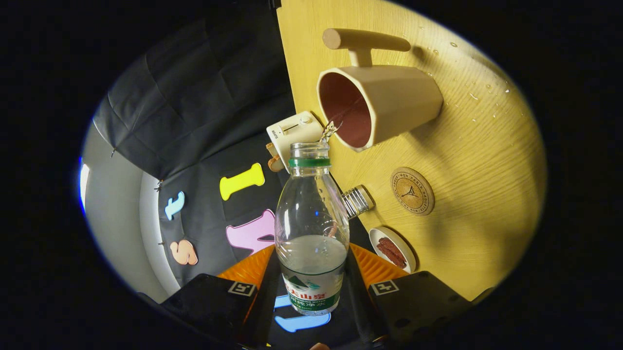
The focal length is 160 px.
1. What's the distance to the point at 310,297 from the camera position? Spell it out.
Ten centimetres
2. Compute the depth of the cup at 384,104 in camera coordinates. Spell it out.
Nine centimetres
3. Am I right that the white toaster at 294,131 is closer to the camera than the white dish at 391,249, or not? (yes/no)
No
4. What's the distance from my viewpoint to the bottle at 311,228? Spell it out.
Ten centimetres
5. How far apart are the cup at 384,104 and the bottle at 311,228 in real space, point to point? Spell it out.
Eleven centimetres
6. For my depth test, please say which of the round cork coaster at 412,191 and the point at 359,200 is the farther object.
The point at 359,200
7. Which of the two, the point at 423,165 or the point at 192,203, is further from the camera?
The point at 192,203
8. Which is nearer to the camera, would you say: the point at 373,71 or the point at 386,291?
The point at 386,291
